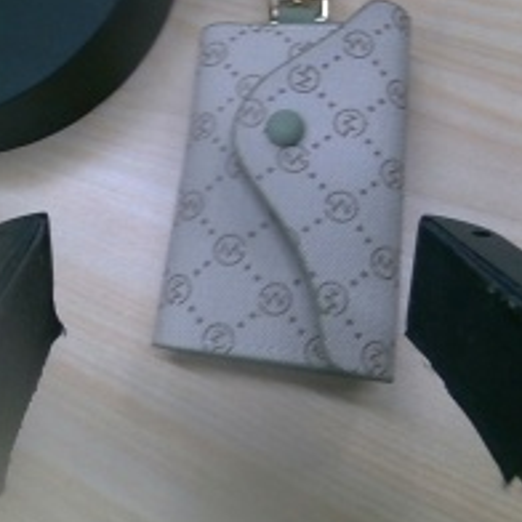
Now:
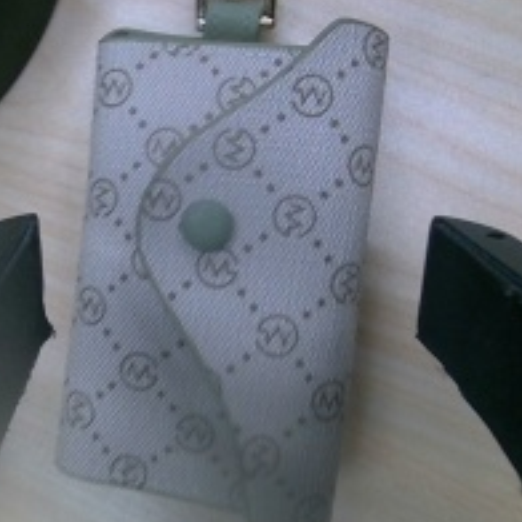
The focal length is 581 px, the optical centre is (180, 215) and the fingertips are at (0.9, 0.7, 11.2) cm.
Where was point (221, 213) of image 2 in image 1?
[295, 120]
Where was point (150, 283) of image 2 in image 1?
[241, 176]
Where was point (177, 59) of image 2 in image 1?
[259, 34]
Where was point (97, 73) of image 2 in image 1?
[199, 50]
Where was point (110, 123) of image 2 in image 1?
[210, 77]
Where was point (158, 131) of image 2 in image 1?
[246, 78]
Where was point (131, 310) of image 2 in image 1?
[224, 200]
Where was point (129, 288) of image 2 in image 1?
[223, 185]
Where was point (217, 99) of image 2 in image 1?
[289, 55]
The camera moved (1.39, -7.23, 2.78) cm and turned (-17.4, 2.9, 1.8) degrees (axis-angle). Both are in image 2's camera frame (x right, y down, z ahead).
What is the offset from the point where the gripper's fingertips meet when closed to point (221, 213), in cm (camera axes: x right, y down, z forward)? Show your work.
Match in image 1: (295, 120)
Lens distortion: small
With the camera's turn undone = (295, 120) rotated by (17.4, -2.9, -1.8) degrees = (269, -79)
Disparity in y = -79 − 213 = -292 px
Pixels from centre = -79 − 215 = -294 px
Depth = (focal length × move down − pixels from centre × move ahead) ÷ disparity = (581 × (-7.23) − (-294) × 2.78) ÷ (-292) = (-4200.63 − (-817.32)) ÷ (-292) = -3383.31 ÷ (-292) = 11.6 cm
Right of the camera = (x − centre x) × depth ÷ focal length = (221 − 180) × 11.6 ÷ 581 = 0.8 cm
Down from the camera = (y − centre y) × depth ÷ focal length = (213 − 215) × 11.6 ÷ 581 = 0.0 cm
From the fingertips = (right, down, depth) − fingertips = (0.8, 0.0, 11.6) − (0.9, 0.7, 11.2) = (-0.1, -0.7, 0.4) cm
If I closed now, would that point be between the fingertips? maybe
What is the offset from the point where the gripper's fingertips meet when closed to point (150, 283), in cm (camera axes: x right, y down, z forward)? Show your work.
Match in image 1: (241, 176)
Lens distortion: small
With the camera's turn undone = (241, 176) rotated by (17.4, -2.9, -1.8) degrees = (210, -12)
Disparity in y = -12 − 283 = -295 px
Pixels from centre = -12 − 215 = -227 px
Depth = (focal length × move down − pixels from centre × move ahead) ÷ disparity = (581 × (-7.23) − (-227) × 2.78) ÷ (-295) = (-4200.63 − (-631.06)) ÷ (-295) = -3569.57 ÷ (-295) = 12.1 cm
Right of the camera = (x − centre x) × depth ÷ focal length = (150 − 180) × 12.1 ÷ 581 = -0.6 cm
Down from the camera = (y − centre y) × depth ÷ focal length = (283 − 215) × 12.1 ÷ 581 = 1.4 cm
From the fingertips = (right, down, depth) − fingertips = (-0.6, 1.4, 12.1) − (0.9, 0.7, 11.2) = (-1.5, 0.7, 0.9) cm
If I closed now, would that point be between the fingertips? maybe
